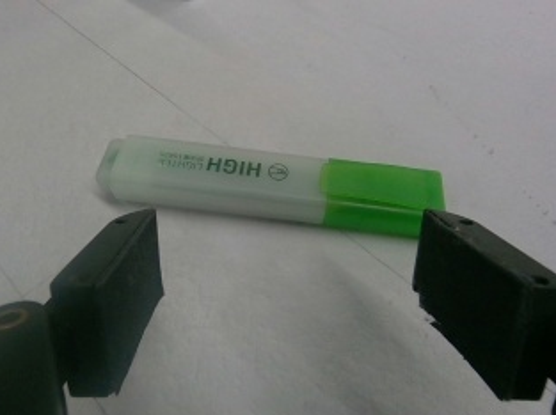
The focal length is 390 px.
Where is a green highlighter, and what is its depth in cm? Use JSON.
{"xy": [269, 187], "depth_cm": 13.2}
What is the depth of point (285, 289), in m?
0.13
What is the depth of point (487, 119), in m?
0.17
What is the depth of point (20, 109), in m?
0.17
